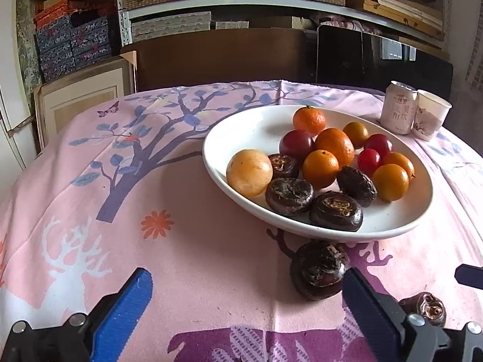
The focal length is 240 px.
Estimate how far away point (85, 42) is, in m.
0.82
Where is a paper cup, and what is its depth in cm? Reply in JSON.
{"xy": [433, 108], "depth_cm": 29.4}
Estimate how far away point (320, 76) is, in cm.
96.9
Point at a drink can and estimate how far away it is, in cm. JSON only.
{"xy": [399, 105], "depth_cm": 32.3}
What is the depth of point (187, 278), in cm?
16.5
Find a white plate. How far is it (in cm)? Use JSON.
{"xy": [259, 127], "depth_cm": 30.6}
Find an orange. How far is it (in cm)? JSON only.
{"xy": [319, 169], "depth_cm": 20.5}
